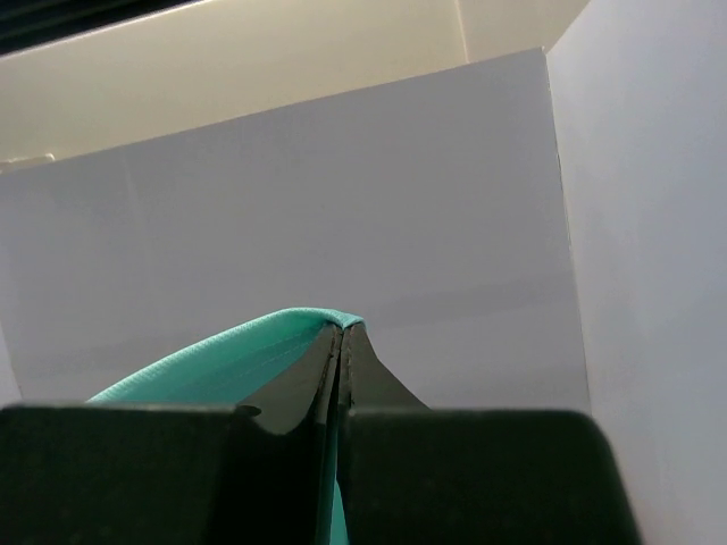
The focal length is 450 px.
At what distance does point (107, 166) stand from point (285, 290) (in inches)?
17.43

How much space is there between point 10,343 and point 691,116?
1278 millimetres

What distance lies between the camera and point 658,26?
45.5 centimetres

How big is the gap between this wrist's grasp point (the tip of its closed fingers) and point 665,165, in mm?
485

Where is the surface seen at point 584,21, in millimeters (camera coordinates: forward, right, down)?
(618, 310, -364)

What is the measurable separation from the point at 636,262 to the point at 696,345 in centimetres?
14.4

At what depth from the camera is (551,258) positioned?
81.3 centimetres

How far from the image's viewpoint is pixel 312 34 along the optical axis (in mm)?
972

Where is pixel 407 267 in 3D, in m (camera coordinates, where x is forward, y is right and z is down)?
(0.848, 0.082, -0.023)

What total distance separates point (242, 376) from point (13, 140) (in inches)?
52.61

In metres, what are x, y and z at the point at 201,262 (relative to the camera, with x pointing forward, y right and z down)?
(0.897, -0.328, -0.033)

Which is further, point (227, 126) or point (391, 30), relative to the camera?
point (391, 30)

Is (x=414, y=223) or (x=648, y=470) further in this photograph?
(x=414, y=223)

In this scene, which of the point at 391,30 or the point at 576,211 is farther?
the point at 391,30

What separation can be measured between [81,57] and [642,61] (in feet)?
3.818

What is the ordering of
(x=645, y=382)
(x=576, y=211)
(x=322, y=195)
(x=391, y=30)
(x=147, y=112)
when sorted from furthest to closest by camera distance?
(x=147, y=112)
(x=391, y=30)
(x=322, y=195)
(x=576, y=211)
(x=645, y=382)

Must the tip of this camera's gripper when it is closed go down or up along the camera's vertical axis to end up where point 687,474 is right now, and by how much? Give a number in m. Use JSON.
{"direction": "down", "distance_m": 0.213}

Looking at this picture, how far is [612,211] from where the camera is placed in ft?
2.033

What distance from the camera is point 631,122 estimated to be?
534mm

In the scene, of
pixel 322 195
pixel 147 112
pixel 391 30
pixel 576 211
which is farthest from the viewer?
pixel 147 112

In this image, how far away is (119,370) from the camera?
0.960 meters

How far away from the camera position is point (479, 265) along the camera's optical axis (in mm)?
831

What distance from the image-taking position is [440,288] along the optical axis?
0.847 metres

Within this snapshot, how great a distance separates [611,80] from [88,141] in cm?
111.8

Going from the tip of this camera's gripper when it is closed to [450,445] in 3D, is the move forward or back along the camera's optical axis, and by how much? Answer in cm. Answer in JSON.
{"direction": "back", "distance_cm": 11.7}

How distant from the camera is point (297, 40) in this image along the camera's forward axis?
97.8 cm

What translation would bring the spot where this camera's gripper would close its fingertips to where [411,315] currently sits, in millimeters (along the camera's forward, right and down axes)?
(712, 99, 52)
